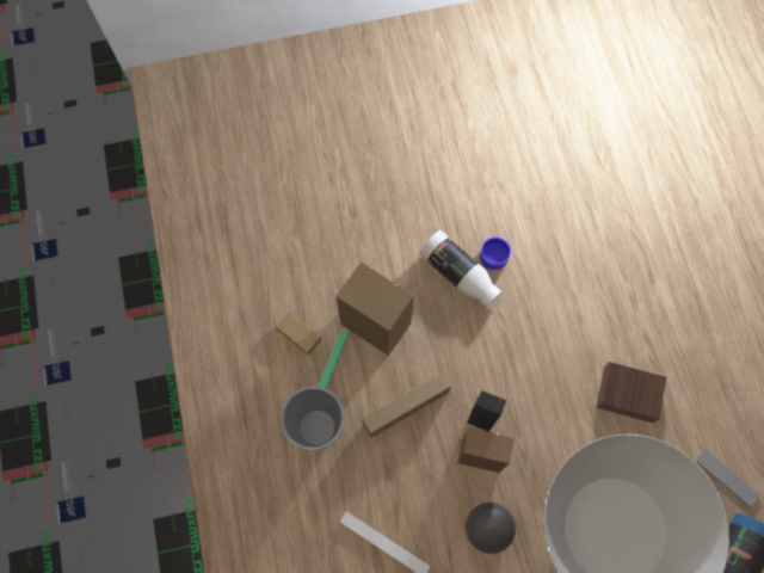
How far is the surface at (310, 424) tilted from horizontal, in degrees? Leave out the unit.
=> 0
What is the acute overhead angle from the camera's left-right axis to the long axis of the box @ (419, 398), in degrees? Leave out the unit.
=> 30
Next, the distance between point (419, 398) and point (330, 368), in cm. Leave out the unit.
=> 13
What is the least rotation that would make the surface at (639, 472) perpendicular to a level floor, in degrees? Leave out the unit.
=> 26
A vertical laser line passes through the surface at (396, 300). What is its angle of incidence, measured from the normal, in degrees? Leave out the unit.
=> 0
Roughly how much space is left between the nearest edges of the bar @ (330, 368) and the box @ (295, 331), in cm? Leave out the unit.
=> 2
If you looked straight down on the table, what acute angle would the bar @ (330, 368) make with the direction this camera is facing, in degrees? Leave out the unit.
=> 21
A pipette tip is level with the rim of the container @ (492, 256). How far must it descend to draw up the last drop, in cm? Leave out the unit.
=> 2
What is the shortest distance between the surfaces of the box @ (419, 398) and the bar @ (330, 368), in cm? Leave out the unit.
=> 7
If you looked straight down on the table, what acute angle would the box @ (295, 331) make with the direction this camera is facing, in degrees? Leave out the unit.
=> 51
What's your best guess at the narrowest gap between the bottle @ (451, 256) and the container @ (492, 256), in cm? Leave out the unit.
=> 1
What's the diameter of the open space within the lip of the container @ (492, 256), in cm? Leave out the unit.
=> 4
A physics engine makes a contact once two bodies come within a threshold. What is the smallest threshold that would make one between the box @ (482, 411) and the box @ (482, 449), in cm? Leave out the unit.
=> 2
